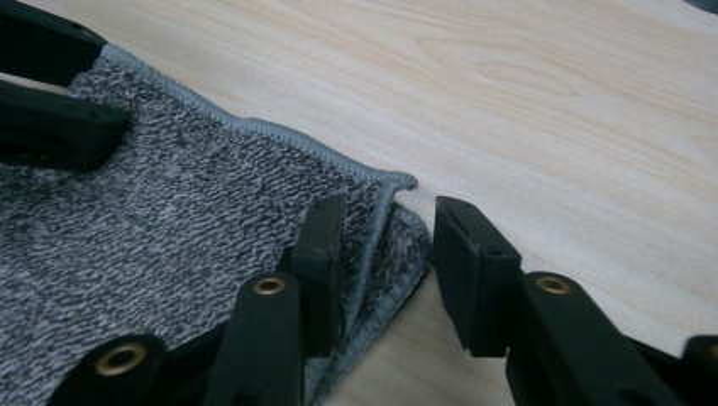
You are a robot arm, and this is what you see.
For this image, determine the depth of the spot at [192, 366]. 61mm.
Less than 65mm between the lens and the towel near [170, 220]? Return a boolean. False
